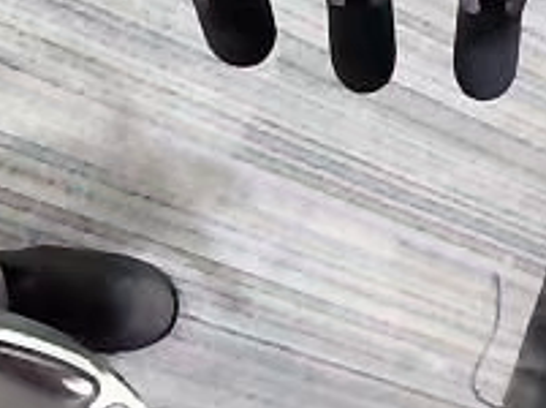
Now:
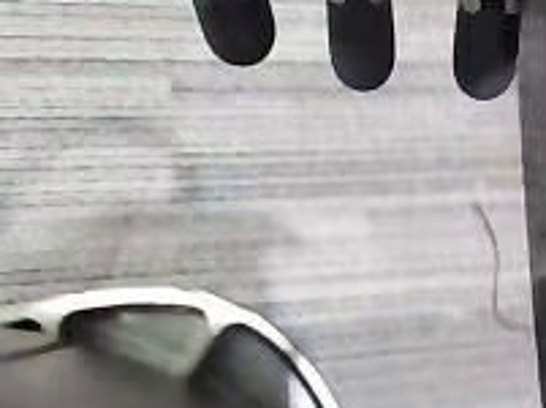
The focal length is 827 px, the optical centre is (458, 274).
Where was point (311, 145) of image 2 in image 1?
[375, 160]
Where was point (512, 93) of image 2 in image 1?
out of view
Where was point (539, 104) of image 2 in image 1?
out of view
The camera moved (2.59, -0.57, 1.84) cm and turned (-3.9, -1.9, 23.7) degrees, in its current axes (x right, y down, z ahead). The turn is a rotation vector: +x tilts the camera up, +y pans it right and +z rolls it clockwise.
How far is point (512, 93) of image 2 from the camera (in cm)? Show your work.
Match in image 1: out of view, so can't triangulate
Depth by eye ≈ 61.6 cm
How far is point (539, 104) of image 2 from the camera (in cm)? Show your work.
Match in image 1: out of view, so can't triangulate
Depth by eye ≈ 61.6 cm
